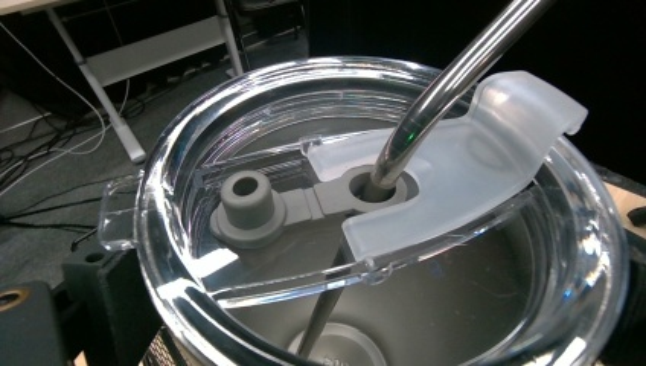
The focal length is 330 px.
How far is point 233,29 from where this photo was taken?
6.297 feet

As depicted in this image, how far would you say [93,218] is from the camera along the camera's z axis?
4.436ft

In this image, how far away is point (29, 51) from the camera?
58.66 inches

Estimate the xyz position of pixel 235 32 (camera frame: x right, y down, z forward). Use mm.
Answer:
(-519, -888, 1944)

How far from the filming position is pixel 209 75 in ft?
7.196

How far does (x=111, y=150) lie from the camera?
5.483ft

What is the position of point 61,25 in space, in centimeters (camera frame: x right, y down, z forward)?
(-109.7, -66.3, 137.7)

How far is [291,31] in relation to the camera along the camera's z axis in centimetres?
263.6

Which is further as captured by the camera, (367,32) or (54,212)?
(54,212)

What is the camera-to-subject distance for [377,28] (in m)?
1.023

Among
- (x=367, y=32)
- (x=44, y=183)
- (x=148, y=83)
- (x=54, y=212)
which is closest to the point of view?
(x=367, y=32)

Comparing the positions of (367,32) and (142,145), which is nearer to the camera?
(367,32)

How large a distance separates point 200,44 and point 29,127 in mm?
1018

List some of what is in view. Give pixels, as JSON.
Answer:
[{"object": "steel straw", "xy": [448, 84]}]

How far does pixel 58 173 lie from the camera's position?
157.1 cm

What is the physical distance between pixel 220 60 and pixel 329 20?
1.313 metres

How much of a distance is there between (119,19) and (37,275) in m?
1.206

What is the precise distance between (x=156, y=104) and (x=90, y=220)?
2.929ft
